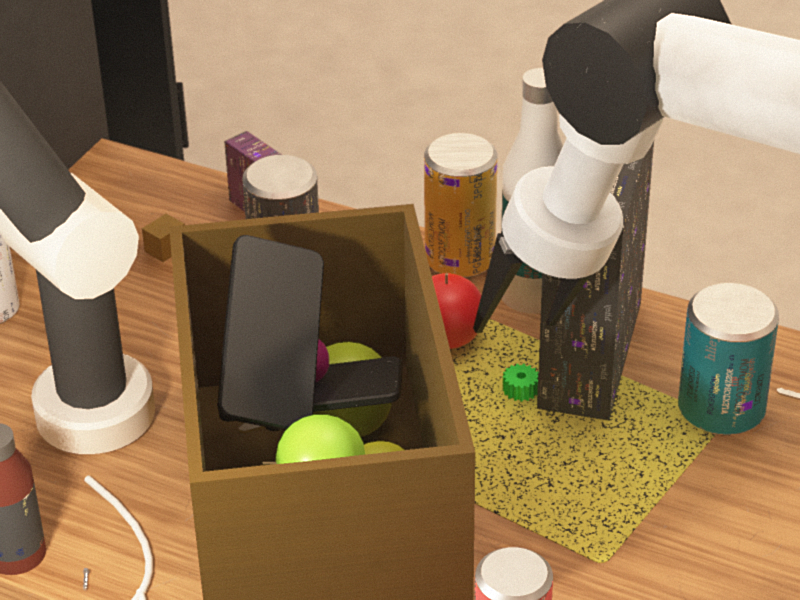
What distance separates the block at pixel column 159, row 237 from the camera?

Approximately 1.80 metres.

Between the can at pixel column 460, row 204 and the phone at pixel column 270, row 333, how far is it?

Approximately 0.30 metres.

Tell me how far into the scene the phone at pixel column 270, row 333 sits, measured from the camera.

Approximately 1.49 metres.

What's the camera's distance to the can at pixel column 460, row 204?

Approximately 1.73 metres.

Between the spot at pixel column 206, row 481 and the gear at pixel column 520, row 382, how far is it?

Approximately 0.39 metres.

What distance separates the block at pixel column 159, row 237 from the spot at pixel column 309, row 240?

Approximately 0.26 metres.

Straight-line distance, the spot at pixel column 351, row 246 to the spot at pixel column 687, row 263?

Approximately 1.73 metres.

